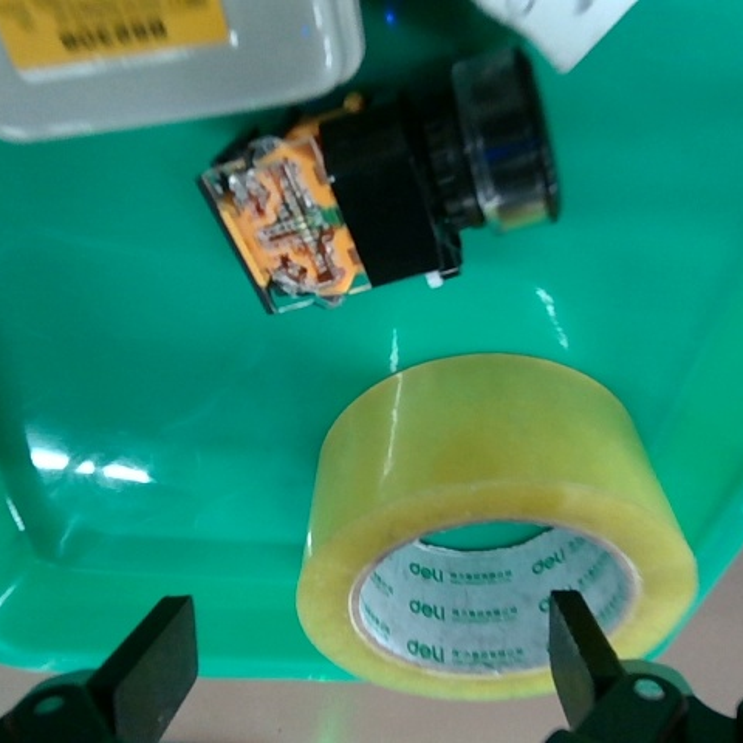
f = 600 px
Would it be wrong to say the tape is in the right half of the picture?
no
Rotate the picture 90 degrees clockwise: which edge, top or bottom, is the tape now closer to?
bottom
